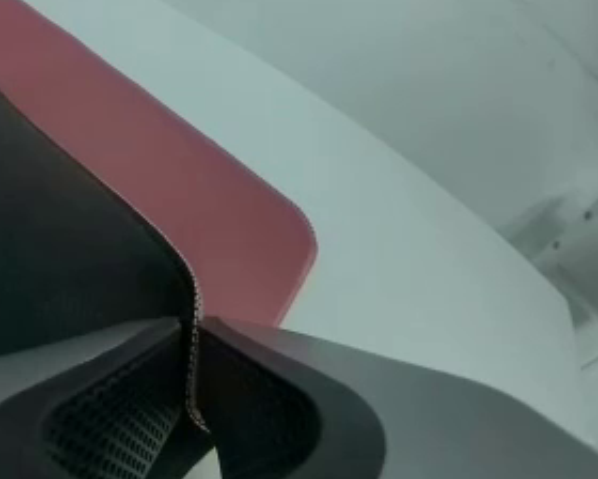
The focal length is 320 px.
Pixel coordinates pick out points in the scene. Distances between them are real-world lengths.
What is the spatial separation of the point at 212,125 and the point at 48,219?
13.2 cm

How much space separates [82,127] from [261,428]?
0.168 m

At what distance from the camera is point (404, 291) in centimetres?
21.8

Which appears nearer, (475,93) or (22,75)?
(22,75)

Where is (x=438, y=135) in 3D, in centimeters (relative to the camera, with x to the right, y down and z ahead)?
(20.6, -13.8, 45.3)

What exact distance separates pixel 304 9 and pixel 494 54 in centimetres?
26.2

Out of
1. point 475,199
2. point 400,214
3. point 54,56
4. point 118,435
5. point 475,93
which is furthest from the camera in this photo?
point 475,199

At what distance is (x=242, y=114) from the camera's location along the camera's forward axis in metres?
0.234

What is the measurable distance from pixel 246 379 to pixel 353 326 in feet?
0.324

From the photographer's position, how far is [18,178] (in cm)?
10.8

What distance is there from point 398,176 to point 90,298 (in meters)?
0.269

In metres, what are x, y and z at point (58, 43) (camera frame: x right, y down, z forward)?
(-0.175, -0.142, 0.165)

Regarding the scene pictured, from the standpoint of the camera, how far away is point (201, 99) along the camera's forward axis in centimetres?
21.9

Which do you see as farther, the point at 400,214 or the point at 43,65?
the point at 400,214

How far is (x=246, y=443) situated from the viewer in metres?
0.095

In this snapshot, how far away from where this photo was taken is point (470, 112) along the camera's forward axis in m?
0.424

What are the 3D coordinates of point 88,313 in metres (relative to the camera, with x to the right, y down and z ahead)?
(-0.081, 0.034, 0.114)

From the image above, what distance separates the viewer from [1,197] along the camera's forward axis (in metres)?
0.103

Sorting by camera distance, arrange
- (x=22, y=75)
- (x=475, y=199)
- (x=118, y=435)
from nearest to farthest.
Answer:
1. (x=118, y=435)
2. (x=22, y=75)
3. (x=475, y=199)

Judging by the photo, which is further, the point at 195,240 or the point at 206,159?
the point at 206,159

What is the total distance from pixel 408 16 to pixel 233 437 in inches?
18.25

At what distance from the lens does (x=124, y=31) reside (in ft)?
0.728

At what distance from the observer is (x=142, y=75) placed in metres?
0.200
